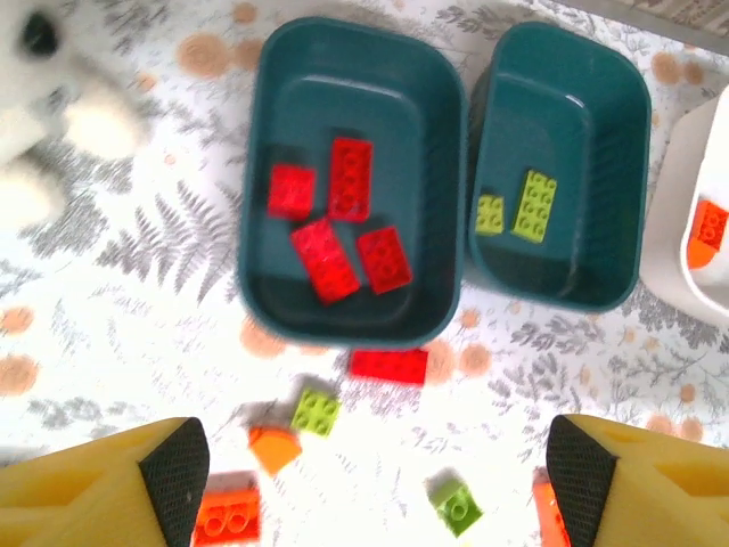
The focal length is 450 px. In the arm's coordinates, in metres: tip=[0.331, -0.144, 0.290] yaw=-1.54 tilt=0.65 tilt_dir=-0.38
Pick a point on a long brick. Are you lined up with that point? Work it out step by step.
Long brick: at (388, 365)
Where the gripper would land, going straight down: (276, 362)
Offset right in the image ≈ 0.089 m
Offset up in the image ≈ -0.004 m
Image right, in the arm's axes = (cos(yaw), sin(yaw)) = (cos(-1.54), sin(-1.54)) = (0.031, -1.000)
Image up, in the arm's axes = (-sin(yaw), cos(yaw)) = (1.000, 0.031)
Move = offset right × image right + offset up × image up = 0.089 × (0.031, -1.000) + (-0.004) × (1.000, 0.031) = (-0.001, -0.089) m
New position = tip + move = (0.331, -0.144) + (-0.001, -0.089) = (0.330, -0.233) m
Distance to move = √((-0.001)² + (-0.089)²) = 0.089 m
Lined up (within 0.02 m)? 0.089 ≥ 0.02, so no
